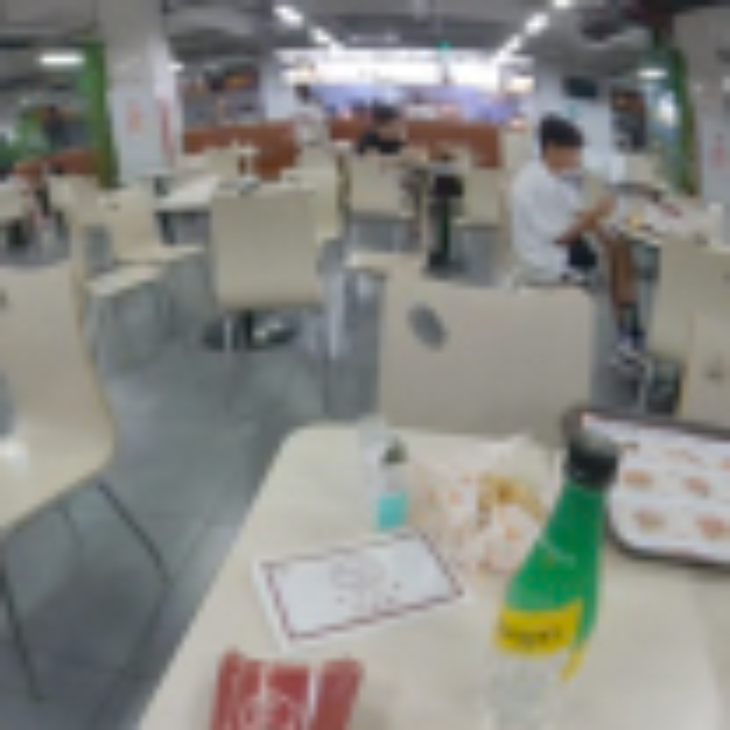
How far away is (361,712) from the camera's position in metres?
0.380

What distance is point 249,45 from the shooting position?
6796 millimetres

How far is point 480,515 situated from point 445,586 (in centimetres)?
7.9

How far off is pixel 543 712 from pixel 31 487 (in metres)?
1.152

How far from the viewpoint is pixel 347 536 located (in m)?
0.559

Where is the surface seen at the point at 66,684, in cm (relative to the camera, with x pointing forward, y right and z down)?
(115.1, -67.3, 72.6)

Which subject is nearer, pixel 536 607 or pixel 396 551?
pixel 536 607

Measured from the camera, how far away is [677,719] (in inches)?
14.62

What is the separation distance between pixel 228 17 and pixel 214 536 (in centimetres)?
702.1

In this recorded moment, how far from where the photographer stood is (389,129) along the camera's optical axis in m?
4.380

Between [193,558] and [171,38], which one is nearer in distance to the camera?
[193,558]

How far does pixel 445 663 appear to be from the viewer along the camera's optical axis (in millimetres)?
425

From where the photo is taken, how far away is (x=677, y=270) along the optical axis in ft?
5.746

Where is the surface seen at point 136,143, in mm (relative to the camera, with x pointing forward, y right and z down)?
(6454, -2400, -2684)

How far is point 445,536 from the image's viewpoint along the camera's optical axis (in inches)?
21.64

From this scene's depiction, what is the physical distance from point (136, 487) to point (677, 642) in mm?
1831

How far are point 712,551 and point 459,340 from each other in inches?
19.77

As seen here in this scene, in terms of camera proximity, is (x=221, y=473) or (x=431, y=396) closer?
(x=431, y=396)

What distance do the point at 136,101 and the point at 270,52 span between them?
1.741 meters

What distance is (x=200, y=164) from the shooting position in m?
5.292

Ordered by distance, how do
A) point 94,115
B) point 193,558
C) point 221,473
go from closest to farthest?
1. point 193,558
2. point 221,473
3. point 94,115

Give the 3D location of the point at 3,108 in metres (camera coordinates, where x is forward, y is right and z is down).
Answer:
(6.308, -4.132, -3.570)

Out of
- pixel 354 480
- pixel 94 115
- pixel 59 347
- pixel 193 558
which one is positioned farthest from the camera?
pixel 94 115
